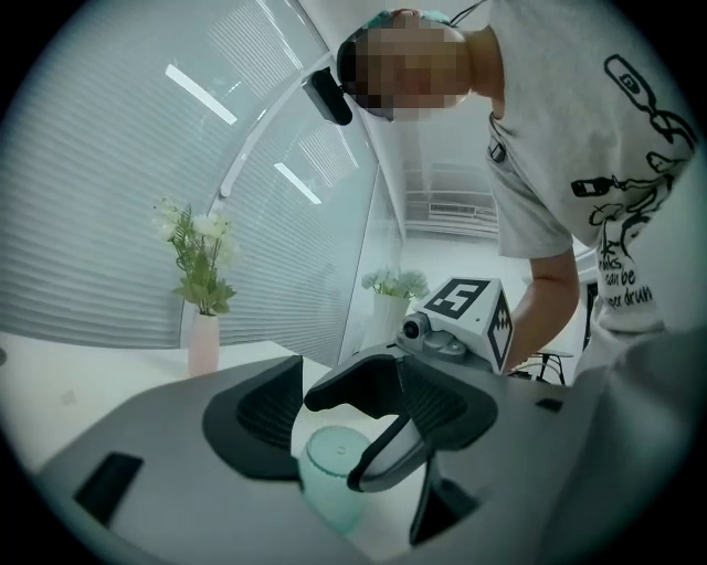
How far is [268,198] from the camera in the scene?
552mm

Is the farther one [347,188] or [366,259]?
[366,259]

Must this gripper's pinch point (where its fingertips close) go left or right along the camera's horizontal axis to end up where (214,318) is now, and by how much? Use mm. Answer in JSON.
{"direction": "left", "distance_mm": 273}

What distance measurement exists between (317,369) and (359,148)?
4.852ft

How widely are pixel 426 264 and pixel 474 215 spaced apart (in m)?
1.397

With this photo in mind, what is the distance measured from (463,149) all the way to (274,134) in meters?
2.782

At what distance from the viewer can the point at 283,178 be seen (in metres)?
0.588

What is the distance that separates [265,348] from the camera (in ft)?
1.641

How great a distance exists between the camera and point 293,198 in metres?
0.660

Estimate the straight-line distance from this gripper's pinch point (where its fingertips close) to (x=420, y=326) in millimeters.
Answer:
66

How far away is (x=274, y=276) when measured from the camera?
0.639 meters

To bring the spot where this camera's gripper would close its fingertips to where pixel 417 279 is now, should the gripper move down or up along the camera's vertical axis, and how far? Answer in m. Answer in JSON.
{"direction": "up", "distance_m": 0.054}

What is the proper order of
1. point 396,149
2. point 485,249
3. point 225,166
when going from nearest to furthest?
point 225,166 < point 396,149 < point 485,249

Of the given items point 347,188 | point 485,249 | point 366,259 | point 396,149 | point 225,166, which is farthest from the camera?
point 485,249

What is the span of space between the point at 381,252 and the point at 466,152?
2.134 meters

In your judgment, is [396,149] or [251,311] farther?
[396,149]

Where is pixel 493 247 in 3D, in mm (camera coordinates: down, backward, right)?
(-724, -3057, 3111)

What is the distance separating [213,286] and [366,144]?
1558 millimetres

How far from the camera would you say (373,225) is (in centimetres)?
162.4

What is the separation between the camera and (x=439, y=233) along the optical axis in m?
3.525

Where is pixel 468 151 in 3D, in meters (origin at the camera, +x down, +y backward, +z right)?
(-1.965, -1.855, 1.747)

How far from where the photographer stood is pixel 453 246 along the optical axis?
335.7 cm

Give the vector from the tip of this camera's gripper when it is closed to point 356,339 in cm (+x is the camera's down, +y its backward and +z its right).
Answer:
(54.0, -148.6, 0.9)

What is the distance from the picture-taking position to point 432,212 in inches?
117.21

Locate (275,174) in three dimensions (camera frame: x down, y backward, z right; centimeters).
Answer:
(-41.3, -55.2, -30.9)

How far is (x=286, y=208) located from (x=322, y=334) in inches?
30.25

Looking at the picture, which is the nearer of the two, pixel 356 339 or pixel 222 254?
pixel 222 254
